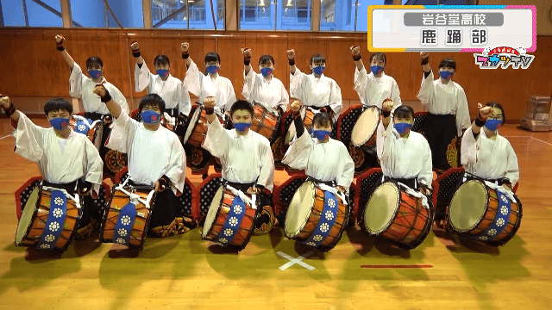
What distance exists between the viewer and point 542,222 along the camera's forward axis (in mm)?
4395

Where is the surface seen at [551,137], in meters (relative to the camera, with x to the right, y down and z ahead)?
(6.01, -0.39, 8.57)

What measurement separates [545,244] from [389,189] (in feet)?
5.87

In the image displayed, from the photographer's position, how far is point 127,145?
3648 mm

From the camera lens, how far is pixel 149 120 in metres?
3.58

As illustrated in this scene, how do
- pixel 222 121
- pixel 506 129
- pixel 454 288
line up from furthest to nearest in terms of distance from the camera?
1. pixel 506 129
2. pixel 222 121
3. pixel 454 288

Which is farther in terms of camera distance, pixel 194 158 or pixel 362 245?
pixel 194 158

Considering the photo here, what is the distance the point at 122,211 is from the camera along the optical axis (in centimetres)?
333

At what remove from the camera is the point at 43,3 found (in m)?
9.55

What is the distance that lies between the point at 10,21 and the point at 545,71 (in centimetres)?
1365

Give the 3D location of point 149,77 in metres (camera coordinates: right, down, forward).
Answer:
(-1.70, -1.04, 5.29)

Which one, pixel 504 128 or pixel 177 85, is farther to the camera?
pixel 504 128

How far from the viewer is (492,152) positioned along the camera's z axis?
3.78m

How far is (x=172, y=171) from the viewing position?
3693 millimetres

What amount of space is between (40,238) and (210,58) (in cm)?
300

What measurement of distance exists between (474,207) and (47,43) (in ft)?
32.4

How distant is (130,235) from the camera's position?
133 inches

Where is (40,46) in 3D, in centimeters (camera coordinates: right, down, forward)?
(-566, -263, 947)

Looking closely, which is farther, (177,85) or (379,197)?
(177,85)

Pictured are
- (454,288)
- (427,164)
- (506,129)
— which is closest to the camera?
(454,288)

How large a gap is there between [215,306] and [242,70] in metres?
7.56

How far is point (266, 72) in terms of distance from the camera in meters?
5.38

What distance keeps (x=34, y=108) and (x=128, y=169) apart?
306 inches
